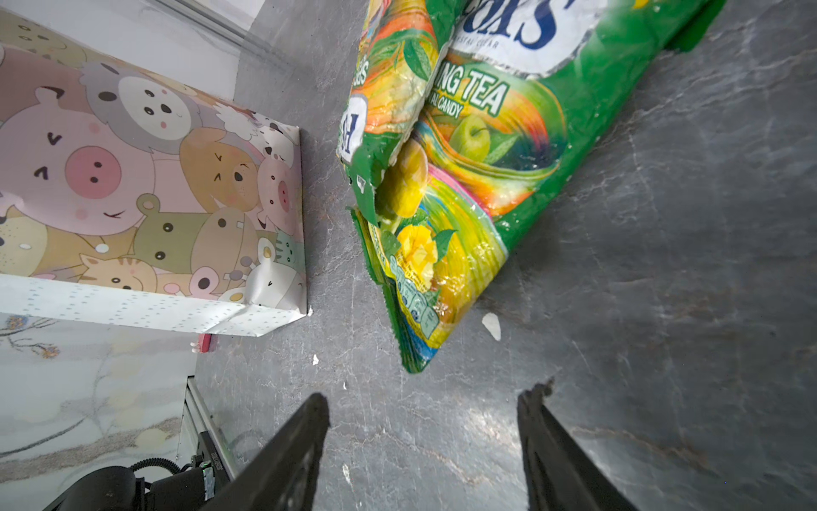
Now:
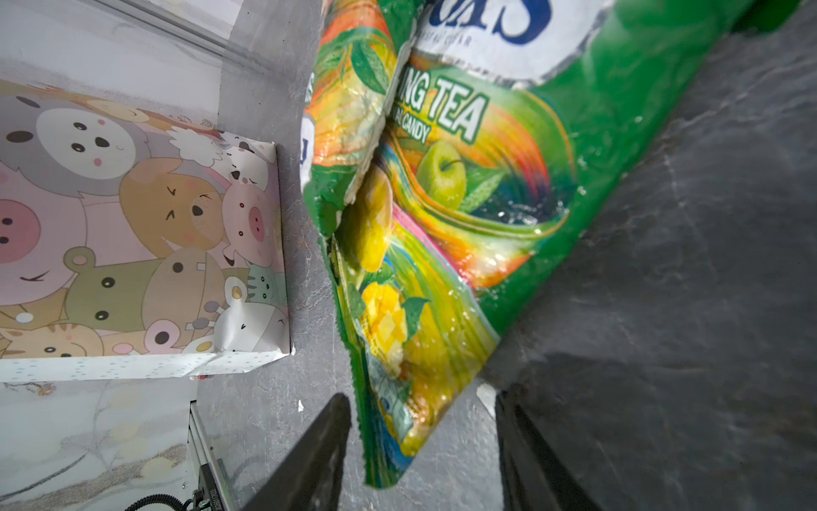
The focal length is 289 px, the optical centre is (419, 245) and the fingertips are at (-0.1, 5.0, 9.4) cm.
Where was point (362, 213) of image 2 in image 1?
[397, 177]
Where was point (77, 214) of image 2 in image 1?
[148, 166]
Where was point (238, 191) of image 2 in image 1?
[270, 165]
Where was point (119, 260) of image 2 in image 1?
[178, 210]
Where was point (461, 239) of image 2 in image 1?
[484, 183]
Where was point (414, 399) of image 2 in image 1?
[441, 304]
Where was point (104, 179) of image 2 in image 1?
[168, 139]
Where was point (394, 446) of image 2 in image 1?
[421, 344]
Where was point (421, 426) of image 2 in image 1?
[445, 323]
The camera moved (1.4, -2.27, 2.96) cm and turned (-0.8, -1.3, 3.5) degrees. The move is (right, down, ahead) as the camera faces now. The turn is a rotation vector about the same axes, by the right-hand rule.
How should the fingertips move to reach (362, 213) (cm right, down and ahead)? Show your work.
In image 1: (397, 177)
Lens distortion: small, but non-square pixels can throw off triangulation
Estimated depth ≈ 11.1 cm
Right of the camera = (x - centre x) * depth / focal length = (362 - 419) * 11.1 / 289 = -2.2 cm
Down from the camera = (y - centre y) * depth / focal length = (213 - 245) * 11.1 / 289 = -1.2 cm
From the fingertips = (right, down, depth) - fingertips = (-2.2, -1.2, 11.1) - (-0.1, 5.0, 9.4) = (-2.1, -6.2, 1.7) cm
Between the fingers? no
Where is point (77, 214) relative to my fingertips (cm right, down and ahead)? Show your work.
In image 1: (148, 166)
Lens distortion: small
Without the rotation = (148, 166) rotated by (0.8, 1.3, -3.5) degrees = (155, 180)
Parallax in x = 155 - 77 = 78 px
Pixels from centre = 155 - 419 = -264 px
Depth = (focal length * move right - pixels from centre * move ahead) / parallax = (289 * 1.4 - (-264) * 2.96) / 78 = (404.6 - (-781.44)) / 78 = 1186.04 / 78 = 15.2 cm
Right of the camera = (x - centre x) * depth / focal length = (77 - 419) * 15.2 / 289 = -18.0 cm
Down from the camera = (y - centre y) * depth / focal length = (214 - 245) * 15.2 / 289 = -1.6 cm
From the fingertips = (right, down, depth) - fingertips = (-18.0, -1.6, 15.2) - (-0.1, 5.0, 9.4) = (-17.9, -6.6, 5.8) cm
Between the fingers? no
